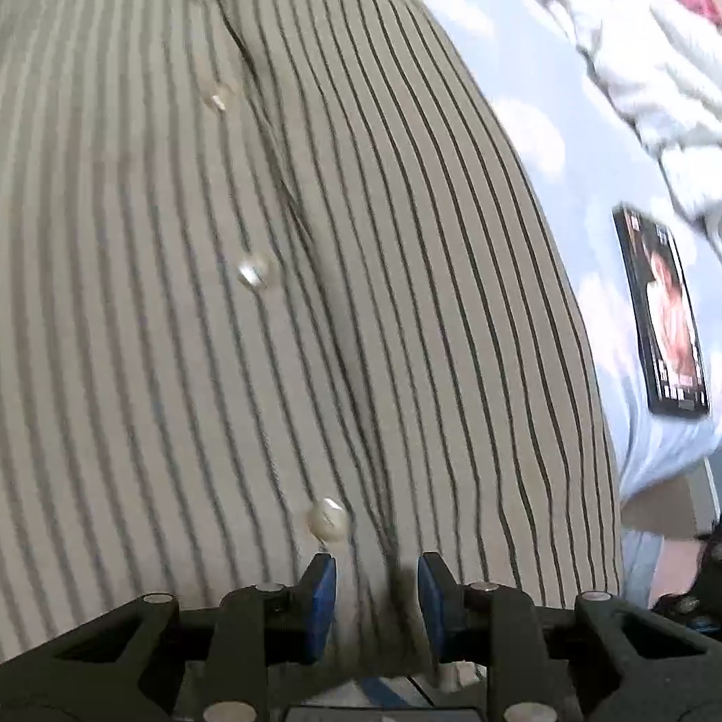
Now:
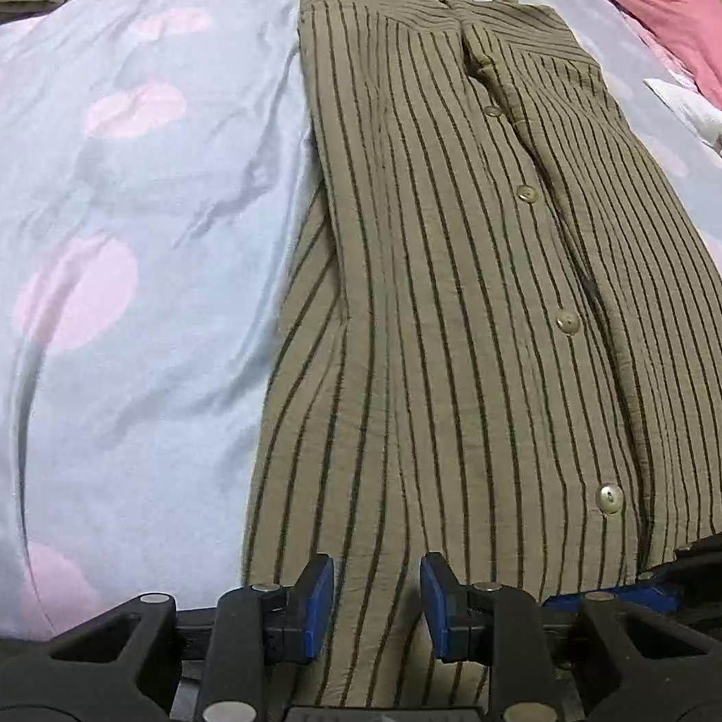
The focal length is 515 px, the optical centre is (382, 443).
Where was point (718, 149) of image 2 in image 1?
[544, 1]
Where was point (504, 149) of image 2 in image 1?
[200, 41]
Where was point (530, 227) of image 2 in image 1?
[214, 142]
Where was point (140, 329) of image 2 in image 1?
out of view
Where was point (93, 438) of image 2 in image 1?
out of view
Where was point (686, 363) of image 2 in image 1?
[455, 288]
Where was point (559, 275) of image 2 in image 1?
[249, 204]
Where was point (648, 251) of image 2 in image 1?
[404, 137]
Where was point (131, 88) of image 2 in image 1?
out of view
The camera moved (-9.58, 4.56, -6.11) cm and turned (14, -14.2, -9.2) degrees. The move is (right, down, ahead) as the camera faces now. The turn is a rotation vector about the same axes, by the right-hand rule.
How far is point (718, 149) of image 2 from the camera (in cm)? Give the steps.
Same point in image 1: (544, 1)
Lens distortion: too large to triangulate
Depth: about 50.9 cm
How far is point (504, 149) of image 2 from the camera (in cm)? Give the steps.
Same point in image 1: (200, 41)
Lens distortion: too large to triangulate
Depth: about 31.6 cm
